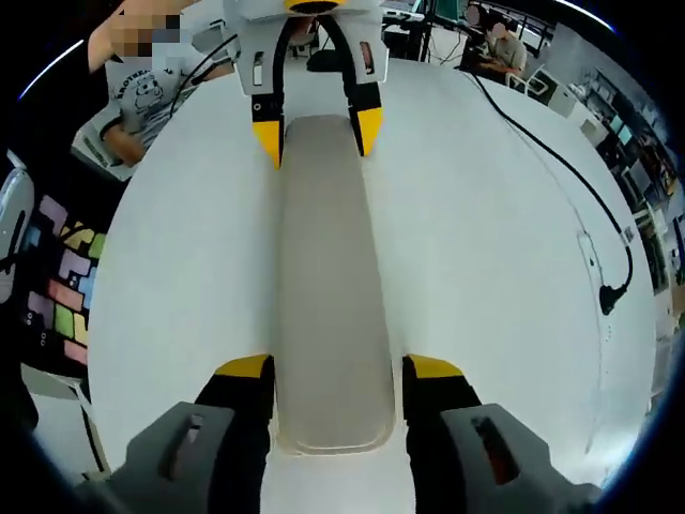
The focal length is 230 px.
measured depth of the spot at <399, 182>:
6.8 in
the spot at <448, 147> distance from lens:
7.7 in
the spot at <502, 382> depth (from camera):
4.3 in
the spot at <440, 132> distance to camera:
8.2 in
point-to-point distance the spot at <335, 350>–the spot at <167, 237>:
6.9 in
the spot at <448, 147> to the spot at <399, 182> straight line:
3.5 in
foreground pick, the spot at <167, 237> vs the spot at <335, 350>:
The spot at <335, 350>
